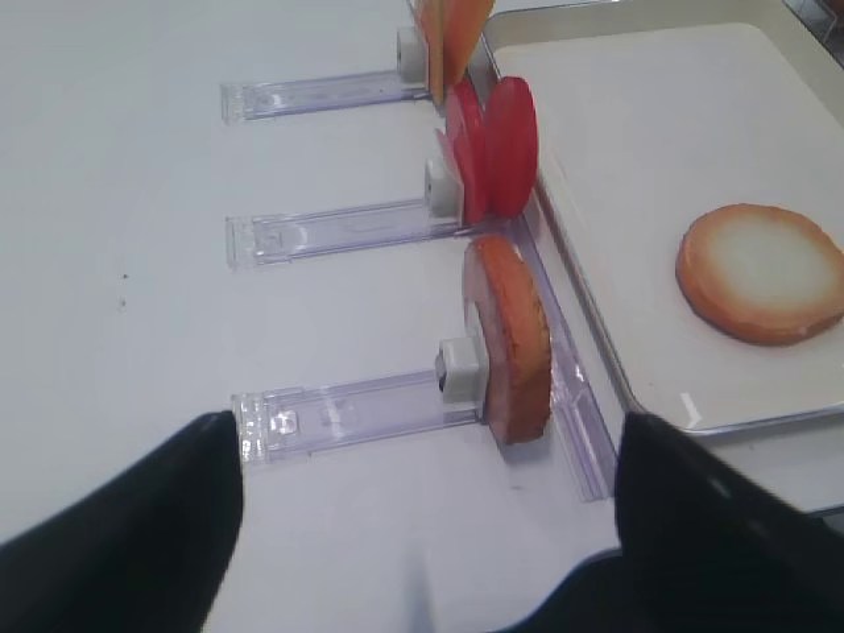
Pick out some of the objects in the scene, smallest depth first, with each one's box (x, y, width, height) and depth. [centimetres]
1. round toy bread: [463, 235, 88, 209], 26.0 cm
2. clear plastic rail: [232, 218, 384, 283], 33.7 cm
3. red toy tomato slice: [484, 76, 54, 142], 36.0 cm
4. red toy tomato slice: [446, 78, 42, 148], 36.3 cm
5. round toy bread: [677, 204, 167, 142], 37.4 cm
6. clear plastic rail: [227, 199, 252, 71], 41.0 cm
7. white tray: [485, 0, 359, 433], 47.5 cm
8. clear plastic rail: [222, 70, 208, 54], 48.7 cm

